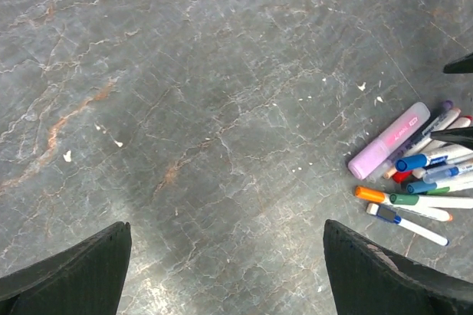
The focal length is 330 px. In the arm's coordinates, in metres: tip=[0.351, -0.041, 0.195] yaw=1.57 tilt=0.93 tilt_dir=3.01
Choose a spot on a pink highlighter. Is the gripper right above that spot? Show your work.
Pink highlighter: pixel (404, 126)
Going straight down, the gripper lands at: (196, 209)
Gap right in the image ≈ 0.224 m
Gap up in the image ≈ 0.087 m
Image right, in the arm's axes = (cos(yaw), sin(yaw)) = (cos(1.57), sin(1.57)) = (0.001, 1.000)
Image up, in the arm's axes = (-sin(yaw), cos(yaw)) = (-1.000, 0.001)
Move = gap right × image right + gap up × image up = 0.224 × (0.001, 1.000) + 0.087 × (-1.000, 0.001) = (-0.087, 0.224) m
Goal = tip + move = (0.351, -0.041) + (-0.087, 0.224) = (0.264, 0.183) m
Length of the move = √((-0.087)² + 0.224²) = 0.240 m
Lined up (within 0.02 m)? 0.240 ≥ 0.02, so no
